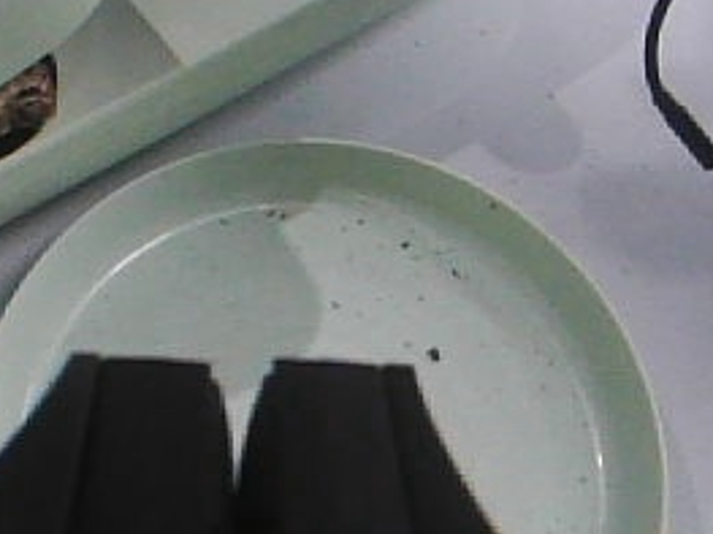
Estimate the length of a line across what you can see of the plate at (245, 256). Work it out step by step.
True size ≈ 18.0 cm
Edge pixels: (35, 263), (663, 463)
Size in the image = √((663 − 35)² + (463 − 263)²) = 659 px
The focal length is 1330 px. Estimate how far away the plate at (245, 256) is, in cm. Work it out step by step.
Depth = focal length × true size / size in the image = 1330 × 18.0 / 659 = 36.3 cm
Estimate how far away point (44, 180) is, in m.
0.370
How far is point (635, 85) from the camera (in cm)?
44.8
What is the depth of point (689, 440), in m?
0.381
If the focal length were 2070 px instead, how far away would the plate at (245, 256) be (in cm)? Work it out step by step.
Depth = focal length × true size / size in the image = 2070 × 18.0 / 659 = 56.5 cm
